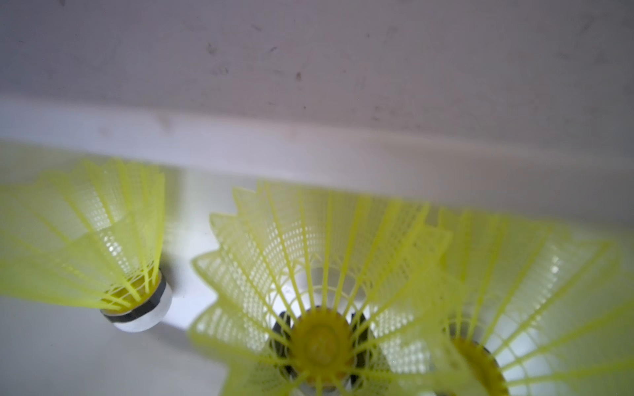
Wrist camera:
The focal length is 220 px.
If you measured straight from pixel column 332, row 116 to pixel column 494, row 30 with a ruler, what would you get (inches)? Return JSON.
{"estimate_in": 2.0}
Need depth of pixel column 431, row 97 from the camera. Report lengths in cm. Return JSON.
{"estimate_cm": 7.2}
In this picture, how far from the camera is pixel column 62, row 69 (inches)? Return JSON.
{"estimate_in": 3.8}
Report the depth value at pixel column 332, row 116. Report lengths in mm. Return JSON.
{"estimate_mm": 80}
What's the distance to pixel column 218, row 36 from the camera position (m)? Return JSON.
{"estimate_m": 0.080}
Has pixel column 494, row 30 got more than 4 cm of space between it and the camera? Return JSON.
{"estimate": true}
